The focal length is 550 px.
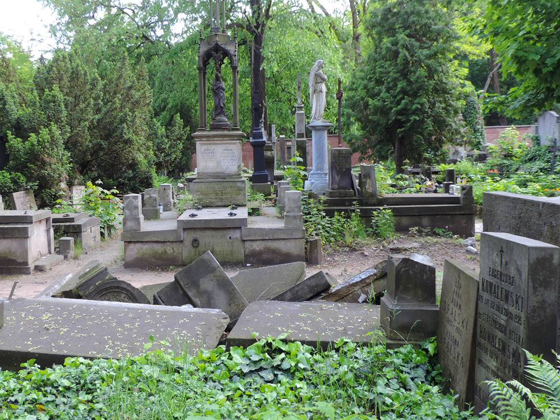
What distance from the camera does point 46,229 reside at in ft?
34.2

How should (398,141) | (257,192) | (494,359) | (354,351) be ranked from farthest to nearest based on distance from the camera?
(398,141) → (257,192) → (354,351) → (494,359)

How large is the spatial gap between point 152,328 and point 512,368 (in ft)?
8.84

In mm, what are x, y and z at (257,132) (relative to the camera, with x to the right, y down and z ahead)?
(-748, -2578, 18079)

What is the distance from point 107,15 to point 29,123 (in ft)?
39.4

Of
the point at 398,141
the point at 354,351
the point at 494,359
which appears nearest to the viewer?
the point at 494,359

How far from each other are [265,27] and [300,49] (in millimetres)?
1796

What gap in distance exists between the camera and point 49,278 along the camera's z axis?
9.10 m

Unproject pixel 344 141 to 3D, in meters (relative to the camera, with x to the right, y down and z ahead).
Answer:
(3.41, -3.72, 30.09)

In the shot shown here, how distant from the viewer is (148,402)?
3.34 metres

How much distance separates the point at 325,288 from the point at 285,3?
21253mm

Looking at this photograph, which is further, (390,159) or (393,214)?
(390,159)

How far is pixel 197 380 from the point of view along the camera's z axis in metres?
3.72

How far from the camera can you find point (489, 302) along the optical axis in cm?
356

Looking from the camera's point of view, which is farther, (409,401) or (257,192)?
(257,192)

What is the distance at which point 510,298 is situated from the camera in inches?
131

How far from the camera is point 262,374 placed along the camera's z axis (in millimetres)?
3980

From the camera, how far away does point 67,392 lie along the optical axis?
363 centimetres

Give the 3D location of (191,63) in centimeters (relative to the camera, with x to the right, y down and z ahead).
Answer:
(-389, -645, 2366)

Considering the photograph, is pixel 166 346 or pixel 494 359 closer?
pixel 494 359

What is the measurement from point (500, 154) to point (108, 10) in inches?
744

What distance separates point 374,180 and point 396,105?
9867mm

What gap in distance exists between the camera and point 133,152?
1770 centimetres
